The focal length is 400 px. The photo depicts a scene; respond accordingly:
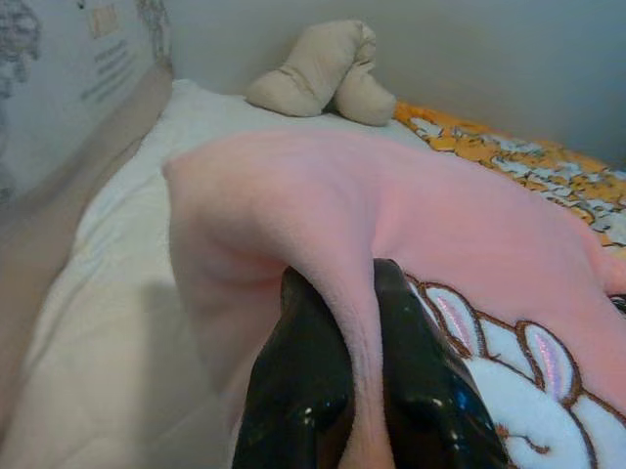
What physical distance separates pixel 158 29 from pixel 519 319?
1.222 m

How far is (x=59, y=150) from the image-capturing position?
0.510 meters

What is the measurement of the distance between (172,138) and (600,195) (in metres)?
1.105

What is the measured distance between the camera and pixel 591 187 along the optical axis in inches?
45.13

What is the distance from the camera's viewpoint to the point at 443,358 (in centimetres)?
6.0

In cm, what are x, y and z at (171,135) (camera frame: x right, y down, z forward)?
(-30.2, -21.3, 83.2)

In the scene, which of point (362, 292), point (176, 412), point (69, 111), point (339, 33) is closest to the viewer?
point (362, 292)

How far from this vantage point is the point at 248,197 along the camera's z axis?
9.2cm

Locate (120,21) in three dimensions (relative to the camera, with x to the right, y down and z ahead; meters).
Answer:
(-0.377, -0.418, 0.763)

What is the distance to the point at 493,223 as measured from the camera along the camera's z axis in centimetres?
15.1

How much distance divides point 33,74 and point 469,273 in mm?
528

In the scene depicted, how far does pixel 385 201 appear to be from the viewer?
130 mm

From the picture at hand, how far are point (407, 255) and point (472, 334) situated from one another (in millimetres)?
29

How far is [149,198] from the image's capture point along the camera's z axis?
589mm

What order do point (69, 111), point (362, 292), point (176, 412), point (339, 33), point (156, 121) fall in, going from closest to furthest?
point (362, 292)
point (176, 412)
point (69, 111)
point (156, 121)
point (339, 33)

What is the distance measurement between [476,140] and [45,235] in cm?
127.3

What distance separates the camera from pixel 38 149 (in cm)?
45.6

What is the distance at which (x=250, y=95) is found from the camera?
117.3 centimetres

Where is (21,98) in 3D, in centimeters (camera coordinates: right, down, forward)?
(-31.4, -14.8, 42.2)

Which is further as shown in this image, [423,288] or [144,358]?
[144,358]

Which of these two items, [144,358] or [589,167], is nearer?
[144,358]

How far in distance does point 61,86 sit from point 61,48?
51 millimetres

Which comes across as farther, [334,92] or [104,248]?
[334,92]
